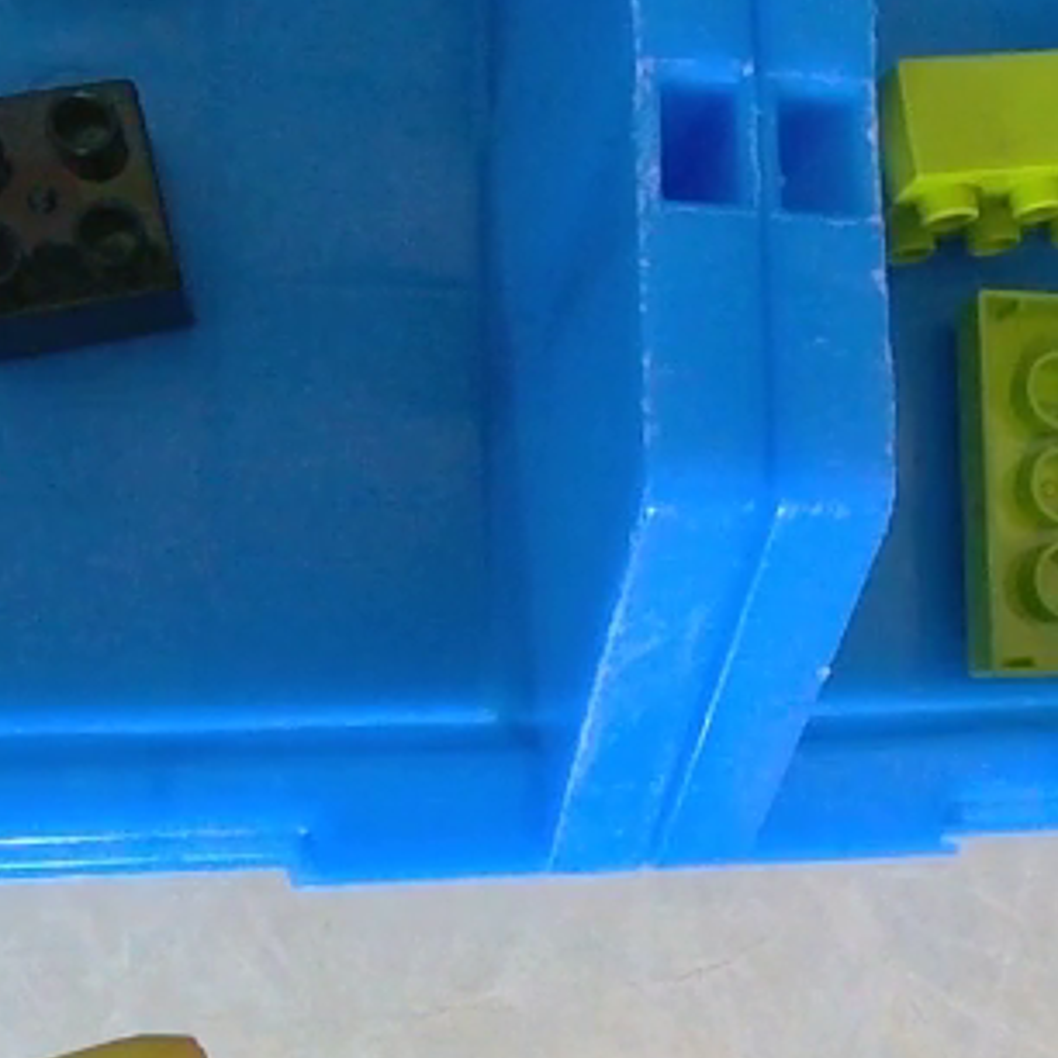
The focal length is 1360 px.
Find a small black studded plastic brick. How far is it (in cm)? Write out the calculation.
Location: (36, 181)
Edge pixels: (19, 94), (73, 347)
Span in pixels = sqrt((73 - 19)^2 + (347 - 94)^2) = 259 px
Physical span: about 3.5 cm
Distance = focal length * physical span / span in pixels = 1360 * 3.5 / 259 = 18.4 cm
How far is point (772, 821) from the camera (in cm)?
16.7
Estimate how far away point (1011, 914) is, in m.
0.234
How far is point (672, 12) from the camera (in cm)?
11.6
